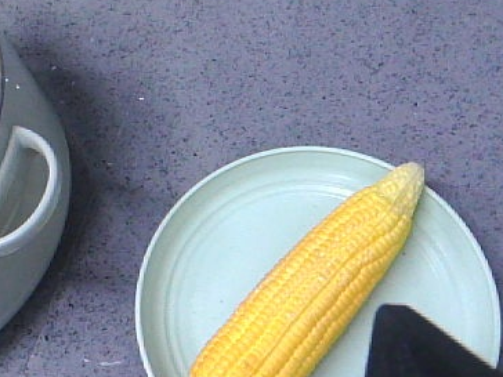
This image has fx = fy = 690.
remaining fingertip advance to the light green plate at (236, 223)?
I'd say 11.3 inches.

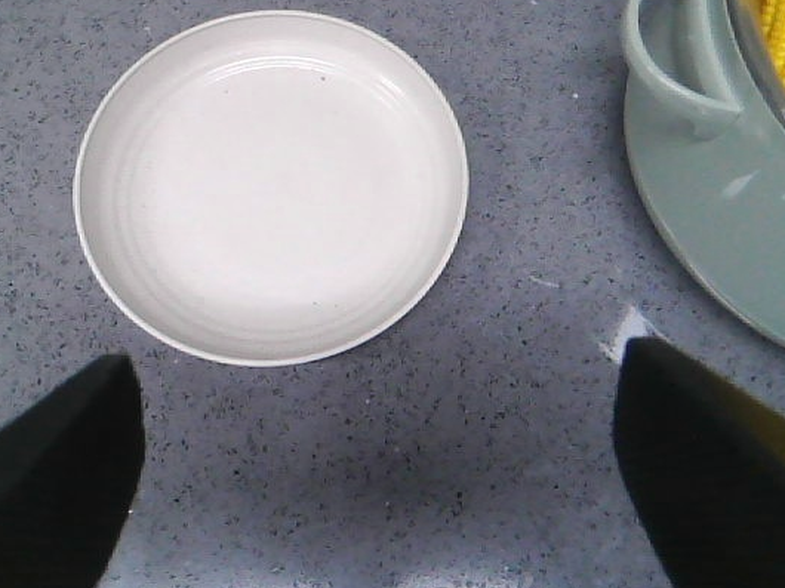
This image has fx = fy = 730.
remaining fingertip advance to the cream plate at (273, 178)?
I'd say 10.5 inches.

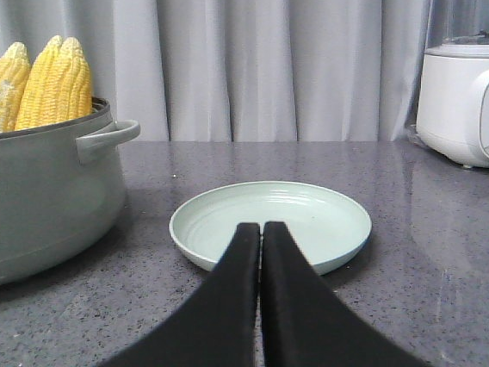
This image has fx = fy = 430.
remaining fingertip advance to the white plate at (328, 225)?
I'd say 11.1 inches.

